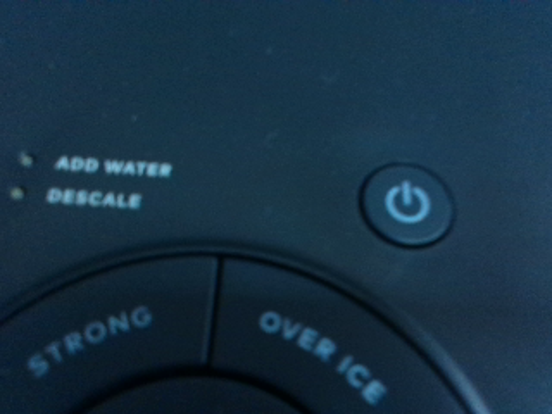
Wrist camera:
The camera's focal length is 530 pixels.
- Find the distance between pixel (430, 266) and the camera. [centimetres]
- around 6.5 centimetres
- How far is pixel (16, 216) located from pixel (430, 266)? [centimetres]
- around 5.1 centimetres
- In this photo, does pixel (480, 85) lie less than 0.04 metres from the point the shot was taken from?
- no
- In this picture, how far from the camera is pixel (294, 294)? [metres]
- around 0.062 metres
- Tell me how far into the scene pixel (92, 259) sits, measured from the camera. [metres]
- around 0.063 metres
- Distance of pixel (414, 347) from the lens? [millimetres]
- around 60 millimetres
